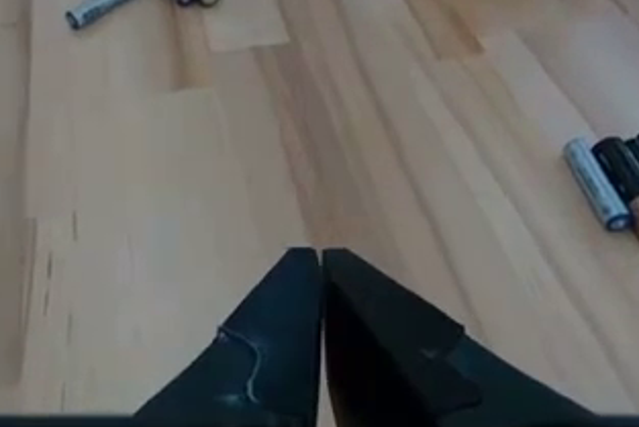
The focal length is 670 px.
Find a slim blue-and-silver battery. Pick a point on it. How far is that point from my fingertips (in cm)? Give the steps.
Where the fingertips would meet: at (315, 278), depth: about 10.9 cm
Slim blue-and-silver battery: at (597, 186), depth: about 26.6 cm
Forward = object depth - fingertip depth = 26.6 - 10.9 = 15.7 cm
Right of the fingertips: about 12.9 cm
Down from the fingertips: about -1.0 cm
Total distance = sqrt(forward^2 + right^2 + down^2) = sqrt(15.7^2 + 12.9^2 + (-1.0)^2) = 20.3 cm
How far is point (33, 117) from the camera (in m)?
0.312
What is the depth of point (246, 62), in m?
0.337
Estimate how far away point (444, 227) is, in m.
0.265
